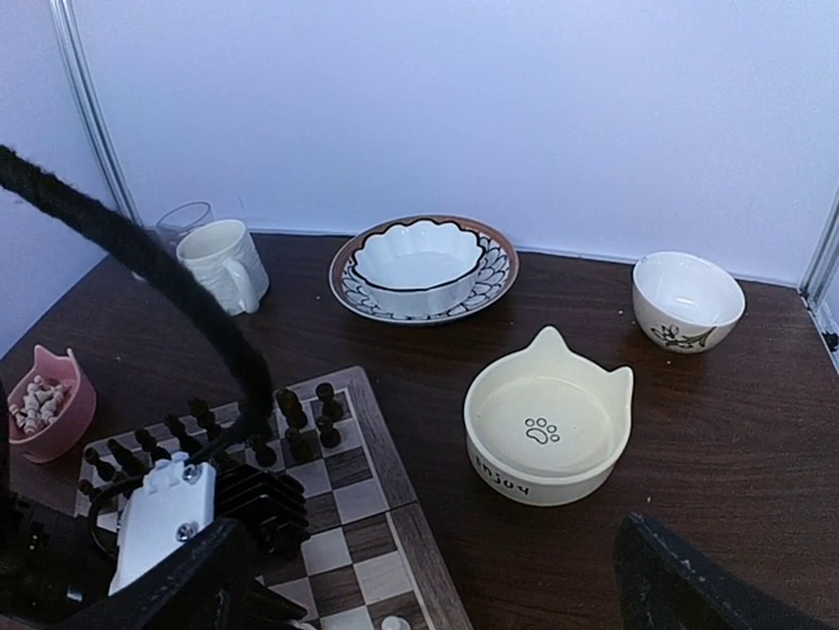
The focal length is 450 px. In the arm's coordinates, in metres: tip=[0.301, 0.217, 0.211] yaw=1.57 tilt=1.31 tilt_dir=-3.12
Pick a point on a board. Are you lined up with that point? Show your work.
Board: at (369, 565)
Where the gripper would land if it went straight down: below the image
Error right in the image ≈ -0.057 m
Error up in the image ≈ 0.057 m
Image right, in the arm's axes = (cos(yaw), sin(yaw)) = (cos(1.57), sin(1.57)) = (0.001, 1.000)
Image up, in the arm's axes = (-sin(yaw), cos(yaw)) = (-1.000, 0.001)
Move = error right * image right + error up * image up = -0.057 * (0.001, 1.000) + 0.057 * (-1.000, 0.001) = (-0.057, -0.057) m
Target = tip + move = (0.301, 0.217) + (-0.057, -0.057) = (0.244, 0.160) m
Length of the move = sqrt((-0.057)^2 + (-0.057)^2) = 0.081 m
Lined up (within 0.02 m)? 0.081 >= 0.02, so no
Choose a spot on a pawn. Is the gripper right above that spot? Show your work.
Pawn: at (331, 436)
Where the gripper would land if it went straight down: below the image
Error right in the image ≈ -0.091 m
Error up in the image ≈ 0.154 m
Image right, in the arm's axes = (cos(yaw), sin(yaw)) = (cos(1.57), sin(1.57)) = (0.001, 1.000)
Image up, in the arm's axes = (-sin(yaw), cos(yaw)) = (-1.000, 0.001)
Move = error right * image right + error up * image up = -0.091 * (0.001, 1.000) + 0.154 * (-1.000, 0.001) = (-0.154, -0.091) m
Target = tip + move = (0.301, 0.217) + (-0.154, -0.091) = (0.147, 0.126) m
Length of the move = sqrt((-0.154)^2 + (-0.091)^2) = 0.179 m
Lined up (within 0.02 m)? 0.179 >= 0.02, so no
